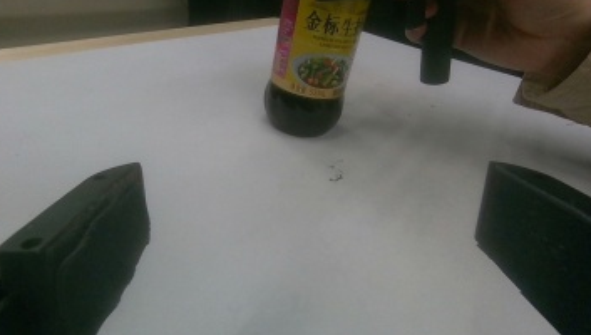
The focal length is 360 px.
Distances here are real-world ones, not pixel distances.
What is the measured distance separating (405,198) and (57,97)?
278mm

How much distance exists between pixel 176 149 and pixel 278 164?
0.072 m

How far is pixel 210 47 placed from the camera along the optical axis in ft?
1.443

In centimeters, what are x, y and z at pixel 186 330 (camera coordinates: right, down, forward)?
(-4.4, 6.5, 14.5)

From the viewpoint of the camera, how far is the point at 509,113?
16.44 inches

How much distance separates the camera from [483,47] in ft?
0.937

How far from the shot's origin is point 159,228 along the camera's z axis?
187mm

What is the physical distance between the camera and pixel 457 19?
28.8 cm

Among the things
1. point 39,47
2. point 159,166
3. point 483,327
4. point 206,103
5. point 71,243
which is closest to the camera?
point 71,243

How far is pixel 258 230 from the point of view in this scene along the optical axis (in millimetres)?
199

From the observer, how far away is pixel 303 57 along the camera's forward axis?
25.0 centimetres

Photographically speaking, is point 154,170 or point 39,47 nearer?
point 154,170

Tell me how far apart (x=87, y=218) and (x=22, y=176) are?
7.06 inches

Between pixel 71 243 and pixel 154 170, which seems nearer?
pixel 71 243

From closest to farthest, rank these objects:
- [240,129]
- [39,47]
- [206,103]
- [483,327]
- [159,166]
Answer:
[483,327]
[159,166]
[240,129]
[206,103]
[39,47]

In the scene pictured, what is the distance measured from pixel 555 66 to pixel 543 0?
0.182ft

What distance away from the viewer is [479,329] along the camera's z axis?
173 mm

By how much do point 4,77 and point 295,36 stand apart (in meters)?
0.253

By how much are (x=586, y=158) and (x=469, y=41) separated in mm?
171

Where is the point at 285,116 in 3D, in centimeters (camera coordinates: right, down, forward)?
(-0.8, -3.9, 27.8)

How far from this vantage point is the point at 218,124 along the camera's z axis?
288mm

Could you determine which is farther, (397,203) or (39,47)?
(39,47)

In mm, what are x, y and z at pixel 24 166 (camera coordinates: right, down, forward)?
(-162, 0, 208)
